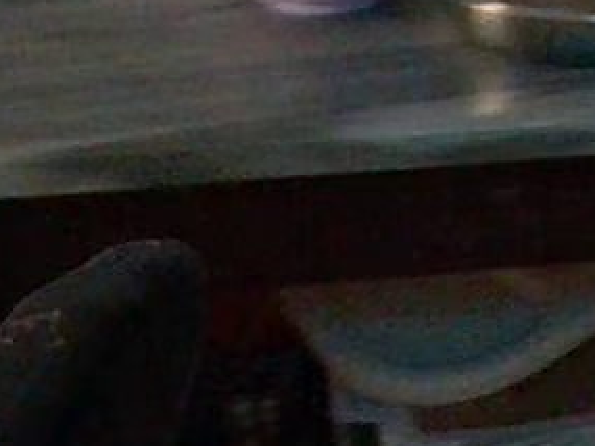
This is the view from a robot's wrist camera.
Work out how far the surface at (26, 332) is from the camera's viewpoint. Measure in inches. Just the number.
3.0
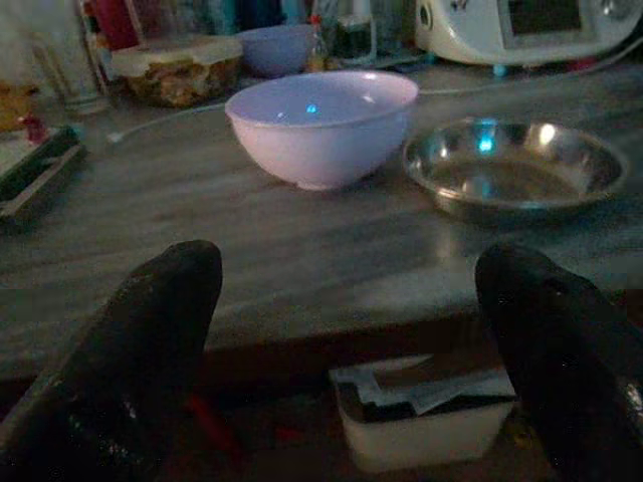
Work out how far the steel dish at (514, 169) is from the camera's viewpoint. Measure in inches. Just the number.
11.5
